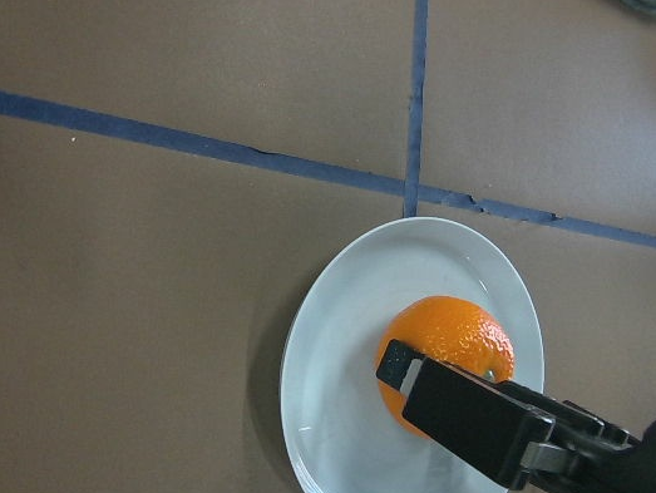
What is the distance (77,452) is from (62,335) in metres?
0.05

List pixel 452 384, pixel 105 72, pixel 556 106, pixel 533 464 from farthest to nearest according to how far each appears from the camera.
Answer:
pixel 556 106 → pixel 105 72 → pixel 452 384 → pixel 533 464

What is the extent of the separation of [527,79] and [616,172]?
4.47 inches

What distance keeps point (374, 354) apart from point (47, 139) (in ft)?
0.64

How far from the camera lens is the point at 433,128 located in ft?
1.18

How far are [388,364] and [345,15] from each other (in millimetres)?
195

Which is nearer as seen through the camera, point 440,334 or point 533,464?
point 533,464

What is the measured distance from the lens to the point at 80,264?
0.26 metres

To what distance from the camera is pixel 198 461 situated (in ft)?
0.91

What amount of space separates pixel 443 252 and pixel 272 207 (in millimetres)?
110

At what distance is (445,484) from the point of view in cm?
34.6

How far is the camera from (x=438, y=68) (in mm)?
365

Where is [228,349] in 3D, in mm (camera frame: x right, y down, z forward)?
(-49, 51, 289)

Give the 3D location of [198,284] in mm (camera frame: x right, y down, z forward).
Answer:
(-62, 18, 283)

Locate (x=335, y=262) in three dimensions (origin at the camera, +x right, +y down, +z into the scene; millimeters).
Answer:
(4, 8, 300)

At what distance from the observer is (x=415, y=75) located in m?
0.36

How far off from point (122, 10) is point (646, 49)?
16.37 inches

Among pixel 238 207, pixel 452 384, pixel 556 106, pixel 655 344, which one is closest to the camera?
pixel 452 384

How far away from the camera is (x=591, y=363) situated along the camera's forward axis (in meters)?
0.43

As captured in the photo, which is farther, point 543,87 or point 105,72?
point 543,87

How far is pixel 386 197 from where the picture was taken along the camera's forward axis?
0.34 m

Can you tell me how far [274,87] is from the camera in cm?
30.8

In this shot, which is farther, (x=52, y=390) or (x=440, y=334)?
(x=440, y=334)
